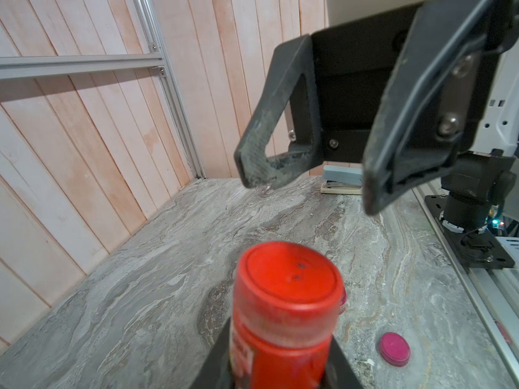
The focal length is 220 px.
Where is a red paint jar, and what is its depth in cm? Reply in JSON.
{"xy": [287, 297], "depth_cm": 5.5}
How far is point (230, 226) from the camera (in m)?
0.53
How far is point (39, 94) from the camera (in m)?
0.41
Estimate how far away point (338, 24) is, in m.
0.11
